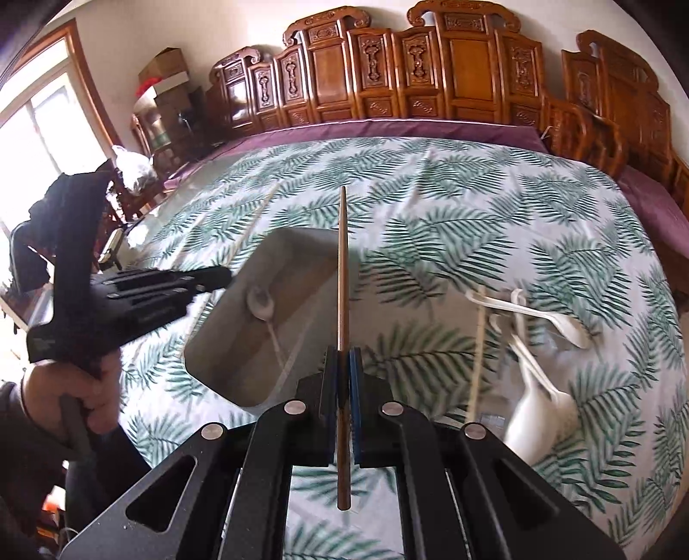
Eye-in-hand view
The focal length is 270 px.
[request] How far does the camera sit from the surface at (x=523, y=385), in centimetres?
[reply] 19.2 cm.
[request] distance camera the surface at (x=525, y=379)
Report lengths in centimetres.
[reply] 19.5 cm.
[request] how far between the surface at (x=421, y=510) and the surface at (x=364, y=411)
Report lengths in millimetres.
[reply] 42 mm.
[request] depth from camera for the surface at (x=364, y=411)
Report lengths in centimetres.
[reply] 8.1 cm.
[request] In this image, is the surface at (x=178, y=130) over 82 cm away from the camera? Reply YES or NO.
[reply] YES.
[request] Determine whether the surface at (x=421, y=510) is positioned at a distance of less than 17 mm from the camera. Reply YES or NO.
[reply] NO.
